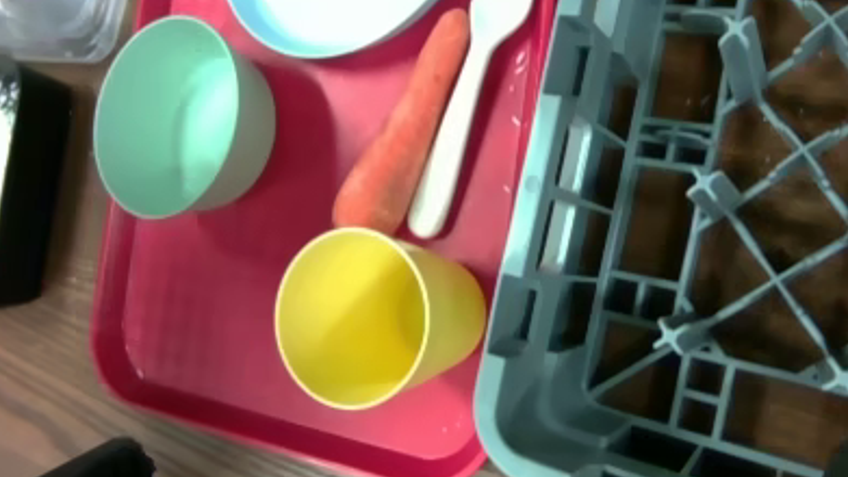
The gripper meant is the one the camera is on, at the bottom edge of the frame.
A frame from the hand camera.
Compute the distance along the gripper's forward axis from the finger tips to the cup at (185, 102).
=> 37.0 cm.
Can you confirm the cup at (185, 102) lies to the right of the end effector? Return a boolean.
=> False
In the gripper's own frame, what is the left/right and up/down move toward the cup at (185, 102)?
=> 19.7 cm to the left; 5.0 cm down.
